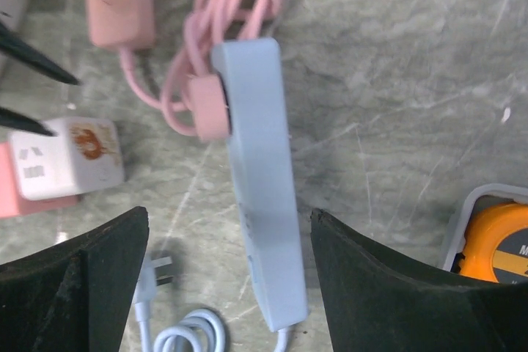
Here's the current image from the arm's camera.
Query: How much space is there between your fingertips and the light blue socket strip at column 244, row 60? In inches, please. Digits only.
Result: 2.8
